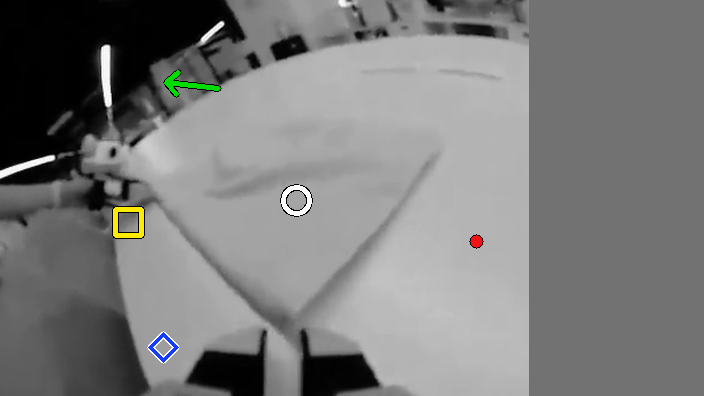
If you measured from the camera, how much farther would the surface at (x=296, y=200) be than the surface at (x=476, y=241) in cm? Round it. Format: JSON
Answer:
{"estimate_cm": 10}
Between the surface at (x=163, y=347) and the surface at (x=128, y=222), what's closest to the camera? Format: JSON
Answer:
{"estimate": "surface at (x=163, y=347)"}
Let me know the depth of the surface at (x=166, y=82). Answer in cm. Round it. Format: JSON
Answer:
{"estimate_cm": 485}
